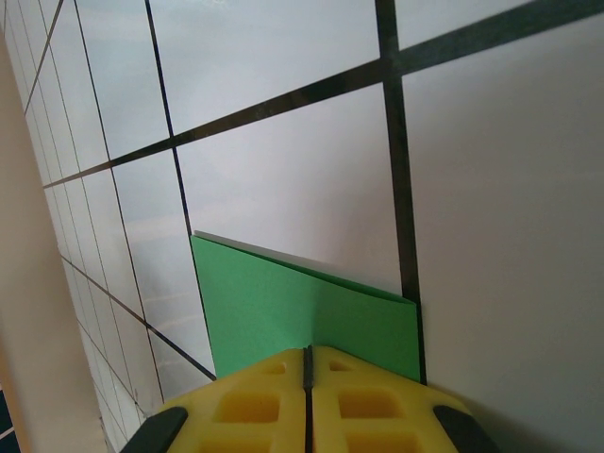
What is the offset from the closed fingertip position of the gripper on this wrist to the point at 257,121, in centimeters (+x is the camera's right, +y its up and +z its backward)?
(-1.3, 6.2, -0.2)

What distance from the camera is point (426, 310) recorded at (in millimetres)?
68

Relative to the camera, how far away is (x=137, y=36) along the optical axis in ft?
0.472

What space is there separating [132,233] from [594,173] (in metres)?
0.211

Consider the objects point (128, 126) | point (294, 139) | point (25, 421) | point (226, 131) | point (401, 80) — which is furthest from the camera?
point (25, 421)

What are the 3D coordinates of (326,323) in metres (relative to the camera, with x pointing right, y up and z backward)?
(0.006, -0.022, -0.090)

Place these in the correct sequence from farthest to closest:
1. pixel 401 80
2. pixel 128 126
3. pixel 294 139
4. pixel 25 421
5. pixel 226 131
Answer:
1. pixel 25 421
2. pixel 128 126
3. pixel 226 131
4. pixel 294 139
5. pixel 401 80

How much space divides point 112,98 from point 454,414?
197mm

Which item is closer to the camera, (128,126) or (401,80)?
(401,80)

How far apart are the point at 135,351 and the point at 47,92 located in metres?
0.243

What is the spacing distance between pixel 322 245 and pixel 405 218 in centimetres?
2.5

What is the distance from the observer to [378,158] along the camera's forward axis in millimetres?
69

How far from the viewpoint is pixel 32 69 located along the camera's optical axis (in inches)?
14.47

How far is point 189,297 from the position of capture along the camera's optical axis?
162 millimetres

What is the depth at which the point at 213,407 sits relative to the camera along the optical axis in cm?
6.5

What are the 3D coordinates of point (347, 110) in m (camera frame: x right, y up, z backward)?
(0.009, 0.023, -0.072)

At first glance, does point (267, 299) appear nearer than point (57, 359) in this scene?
Yes

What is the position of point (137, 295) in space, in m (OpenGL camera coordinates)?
(-0.104, -0.041, -0.235)

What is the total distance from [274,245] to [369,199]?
3.7cm

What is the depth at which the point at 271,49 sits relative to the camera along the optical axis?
85mm

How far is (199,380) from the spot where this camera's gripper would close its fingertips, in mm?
105

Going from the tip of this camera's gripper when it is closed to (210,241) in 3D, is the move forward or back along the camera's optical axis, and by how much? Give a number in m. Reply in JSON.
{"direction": "forward", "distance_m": 0.039}

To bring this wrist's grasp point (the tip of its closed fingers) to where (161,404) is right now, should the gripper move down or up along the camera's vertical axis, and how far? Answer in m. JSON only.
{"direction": "down", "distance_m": 0.083}

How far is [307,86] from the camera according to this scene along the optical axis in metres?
0.079

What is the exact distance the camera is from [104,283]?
318mm

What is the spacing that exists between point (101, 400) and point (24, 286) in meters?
0.205

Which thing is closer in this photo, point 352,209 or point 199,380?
point 352,209
